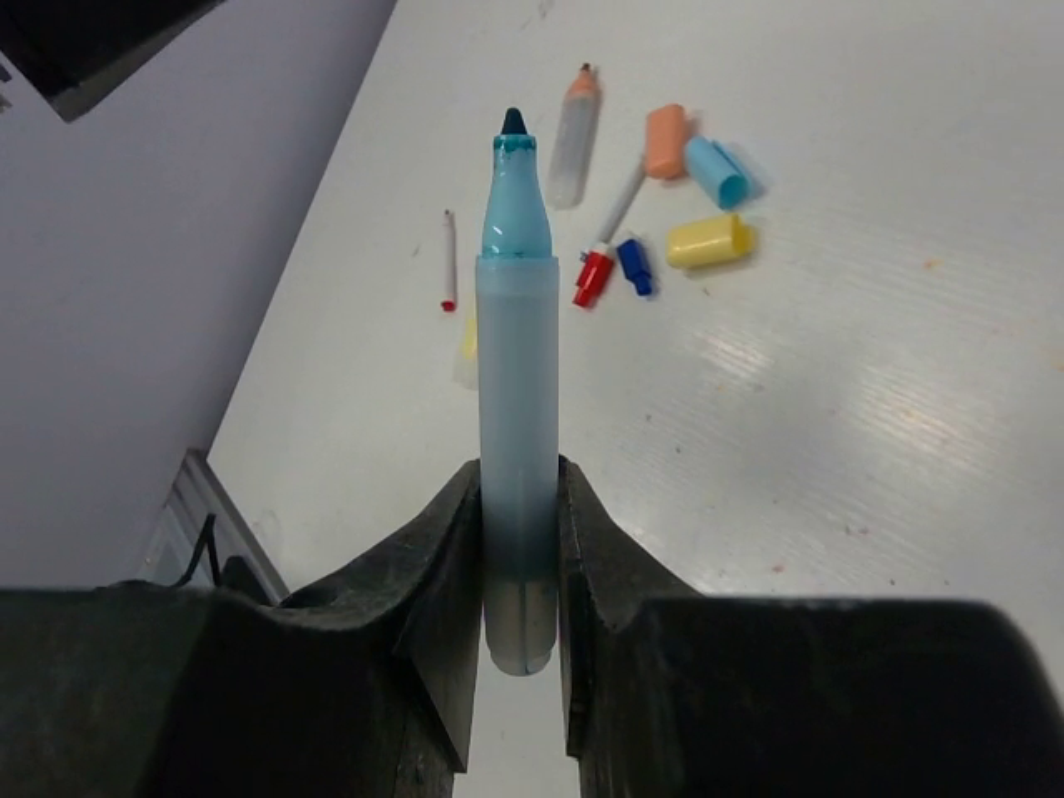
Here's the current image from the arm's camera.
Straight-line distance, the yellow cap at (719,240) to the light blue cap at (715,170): 1.5 inches.
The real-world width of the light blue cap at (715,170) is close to 0.8 inches.
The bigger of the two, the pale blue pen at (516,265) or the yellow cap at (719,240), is the pale blue pen.
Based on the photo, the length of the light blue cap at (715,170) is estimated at 1.8 inches.
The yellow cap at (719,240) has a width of 0.9 inches.
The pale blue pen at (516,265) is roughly 0.5 inches across.
